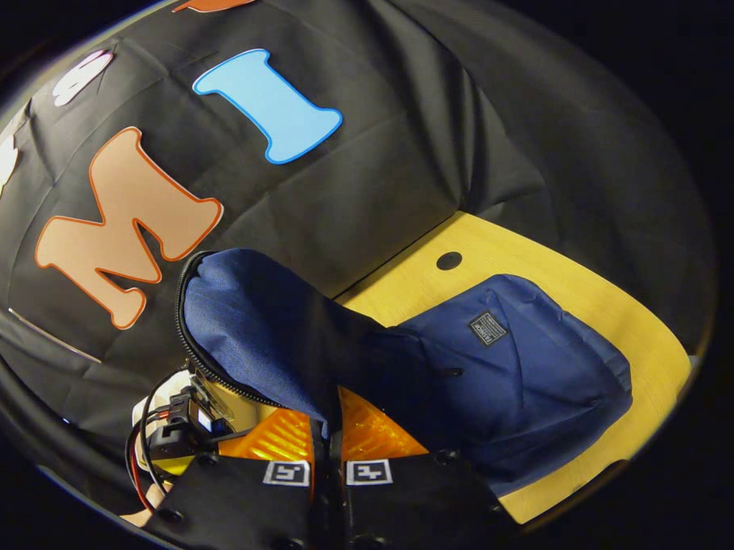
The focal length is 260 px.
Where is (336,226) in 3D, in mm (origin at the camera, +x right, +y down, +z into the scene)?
(-53, -100, 451)

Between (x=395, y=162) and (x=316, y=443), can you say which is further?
(x=395, y=162)

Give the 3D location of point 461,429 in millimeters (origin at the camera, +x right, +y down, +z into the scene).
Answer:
(98, 166, 194)

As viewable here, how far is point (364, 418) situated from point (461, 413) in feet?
0.553

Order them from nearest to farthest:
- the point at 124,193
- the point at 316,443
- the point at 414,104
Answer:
the point at 316,443 → the point at 124,193 → the point at 414,104

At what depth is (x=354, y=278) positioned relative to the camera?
516mm

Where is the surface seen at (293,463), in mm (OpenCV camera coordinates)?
(-21, 70, 60)

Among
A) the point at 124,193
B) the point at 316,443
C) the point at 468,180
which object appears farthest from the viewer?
the point at 468,180

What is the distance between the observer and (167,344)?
399 millimetres

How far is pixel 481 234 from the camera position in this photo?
1.616ft

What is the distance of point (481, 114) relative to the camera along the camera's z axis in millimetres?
417

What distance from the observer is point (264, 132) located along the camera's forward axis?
1.121ft

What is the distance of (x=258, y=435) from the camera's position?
0.078 meters

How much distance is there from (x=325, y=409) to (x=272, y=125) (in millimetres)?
449

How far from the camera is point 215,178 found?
33.8 cm

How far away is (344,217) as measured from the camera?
0.450 meters

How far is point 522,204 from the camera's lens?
0.527m

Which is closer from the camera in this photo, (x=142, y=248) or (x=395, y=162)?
(x=142, y=248)

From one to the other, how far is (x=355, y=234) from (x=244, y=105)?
0.342m

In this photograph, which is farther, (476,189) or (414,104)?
(476,189)

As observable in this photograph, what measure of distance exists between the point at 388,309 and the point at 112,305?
21.28 inches

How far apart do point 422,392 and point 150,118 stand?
2.020 ft

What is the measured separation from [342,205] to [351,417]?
15.80 inches
